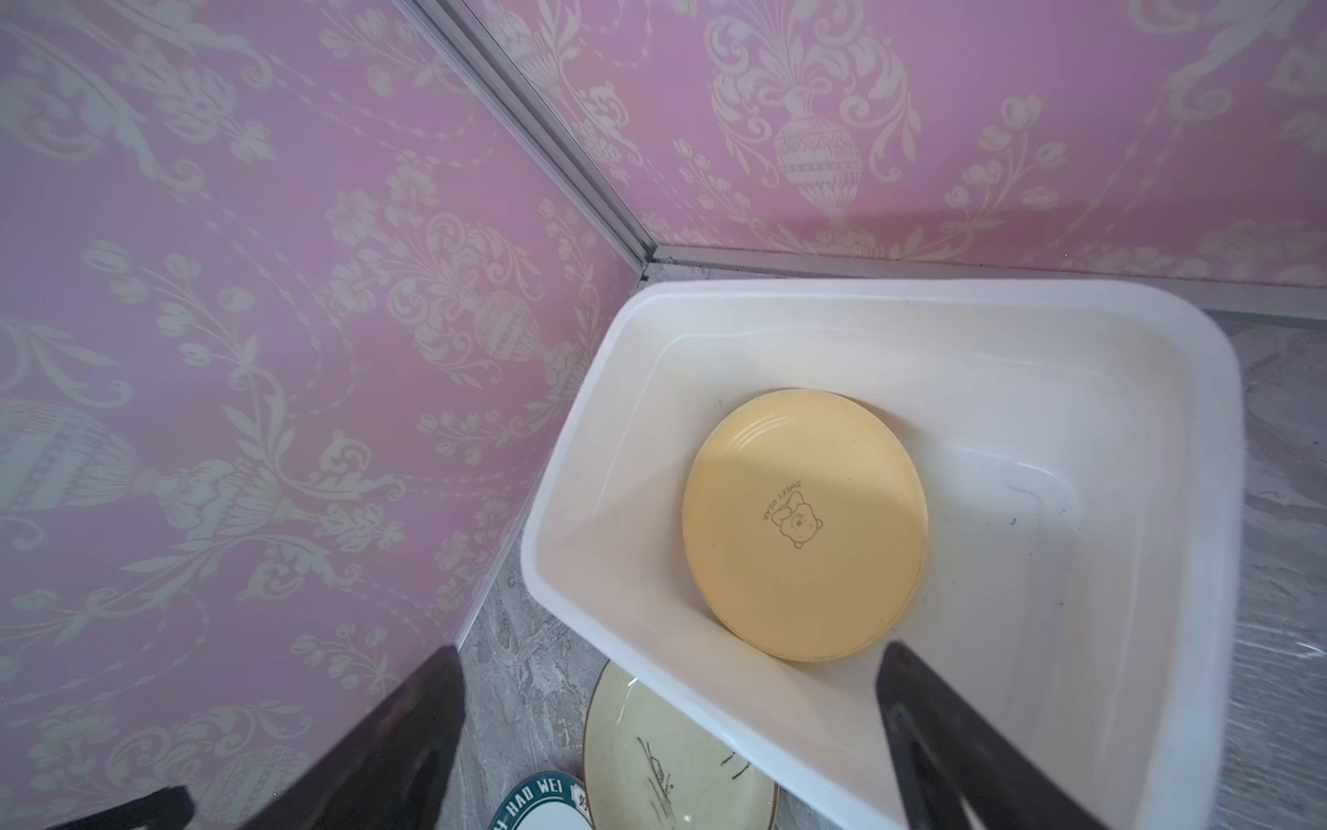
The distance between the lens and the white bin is 10.2 in.
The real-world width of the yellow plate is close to 7.5 in.
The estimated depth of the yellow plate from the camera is 15.2 in.
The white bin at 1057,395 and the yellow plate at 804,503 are 7.2 in apart.
